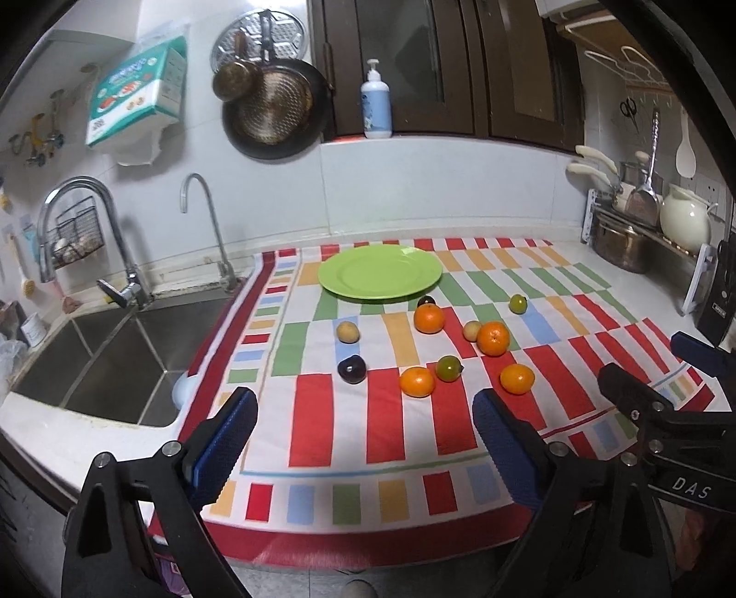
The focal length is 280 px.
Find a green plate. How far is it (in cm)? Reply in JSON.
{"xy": [369, 271], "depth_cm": 51.4}
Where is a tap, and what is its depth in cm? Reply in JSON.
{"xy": [136, 289], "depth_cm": 51.0}
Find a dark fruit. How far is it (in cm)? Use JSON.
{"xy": [353, 370], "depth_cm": 28.9}
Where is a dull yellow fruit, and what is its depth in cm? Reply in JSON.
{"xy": [471, 329], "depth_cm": 32.8}
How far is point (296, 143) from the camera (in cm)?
47.0
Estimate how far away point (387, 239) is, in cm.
61.2
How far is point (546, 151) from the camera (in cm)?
51.4
